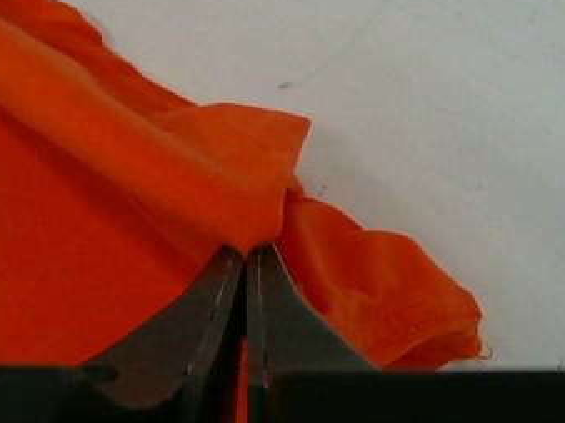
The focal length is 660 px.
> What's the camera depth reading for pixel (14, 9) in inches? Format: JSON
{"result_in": 11.7}
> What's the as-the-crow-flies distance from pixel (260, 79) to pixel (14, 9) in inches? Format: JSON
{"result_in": 4.8}
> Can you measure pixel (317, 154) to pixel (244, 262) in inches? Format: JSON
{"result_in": 6.0}
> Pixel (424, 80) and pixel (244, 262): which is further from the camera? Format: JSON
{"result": "pixel (424, 80)"}
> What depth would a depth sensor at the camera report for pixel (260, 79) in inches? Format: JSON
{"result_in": 11.3}
